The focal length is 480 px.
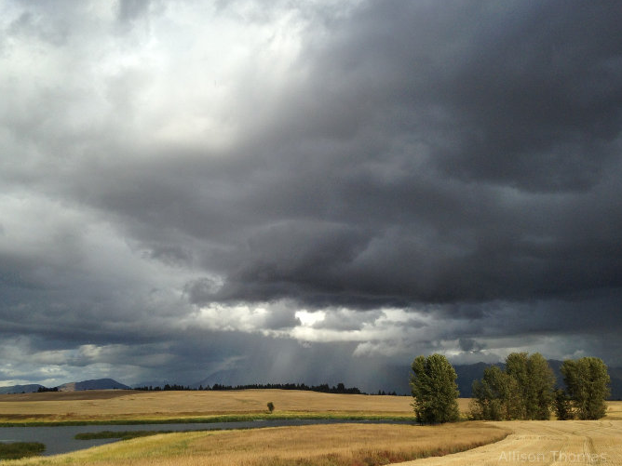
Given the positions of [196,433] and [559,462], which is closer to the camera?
[559,462]

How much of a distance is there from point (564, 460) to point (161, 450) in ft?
104

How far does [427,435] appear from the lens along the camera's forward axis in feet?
167

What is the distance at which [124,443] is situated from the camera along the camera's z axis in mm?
54603

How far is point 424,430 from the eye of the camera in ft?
203

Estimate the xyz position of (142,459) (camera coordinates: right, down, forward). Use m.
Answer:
(-10.61, 14.41, 29.36)

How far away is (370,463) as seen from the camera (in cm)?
3182

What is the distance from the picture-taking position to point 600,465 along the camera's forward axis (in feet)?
90.1

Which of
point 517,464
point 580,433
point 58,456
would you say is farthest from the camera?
point 580,433

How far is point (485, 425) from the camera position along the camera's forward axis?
241 feet

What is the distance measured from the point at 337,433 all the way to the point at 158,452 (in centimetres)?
2139

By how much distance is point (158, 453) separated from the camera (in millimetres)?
38185

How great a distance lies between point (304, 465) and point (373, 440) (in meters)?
20.3

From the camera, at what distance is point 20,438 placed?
71172mm

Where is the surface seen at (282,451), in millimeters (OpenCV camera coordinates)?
(-2115, 16229, 34652)

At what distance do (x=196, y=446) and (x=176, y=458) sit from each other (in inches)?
619

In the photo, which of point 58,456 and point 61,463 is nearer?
point 61,463

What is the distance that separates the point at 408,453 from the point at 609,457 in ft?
43.4

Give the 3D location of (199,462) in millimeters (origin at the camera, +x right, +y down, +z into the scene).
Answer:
(-5811, 12050, 24341)

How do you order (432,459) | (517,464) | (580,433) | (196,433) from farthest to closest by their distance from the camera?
(196,433), (580,433), (432,459), (517,464)

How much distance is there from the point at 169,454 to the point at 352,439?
1781 cm

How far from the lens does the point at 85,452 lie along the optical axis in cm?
4693

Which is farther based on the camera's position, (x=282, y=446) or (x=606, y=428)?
(x=606, y=428)
